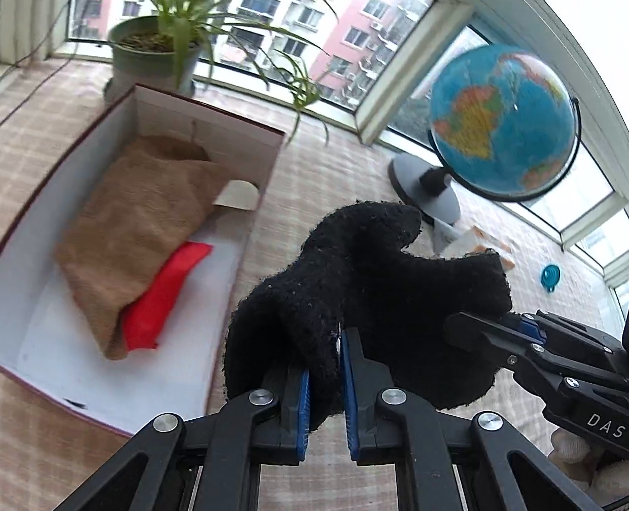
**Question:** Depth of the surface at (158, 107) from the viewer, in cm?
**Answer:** About 28.8 cm.

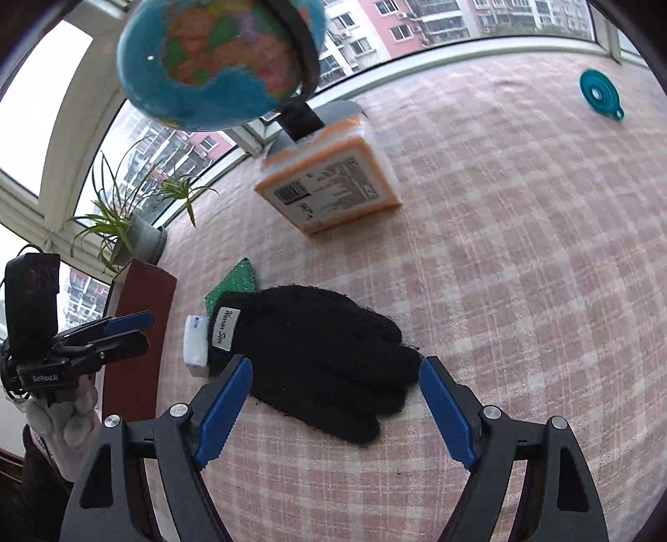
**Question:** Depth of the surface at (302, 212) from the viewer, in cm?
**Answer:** About 22.5 cm.

